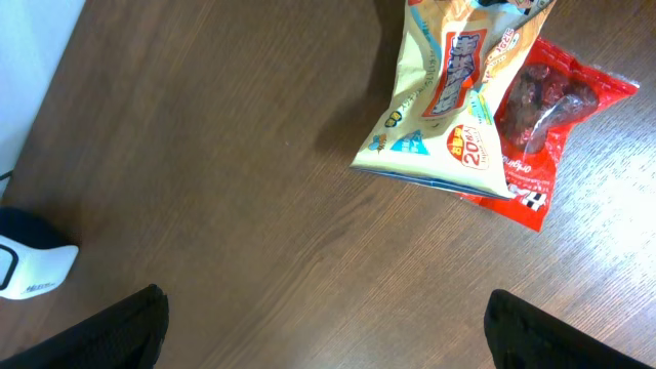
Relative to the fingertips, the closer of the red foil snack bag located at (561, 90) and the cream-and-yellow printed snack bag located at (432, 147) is the cream-and-yellow printed snack bag.
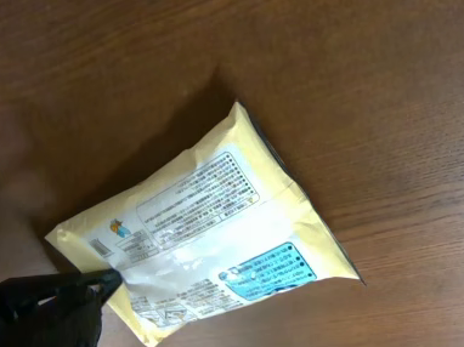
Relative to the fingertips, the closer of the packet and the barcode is the packet.
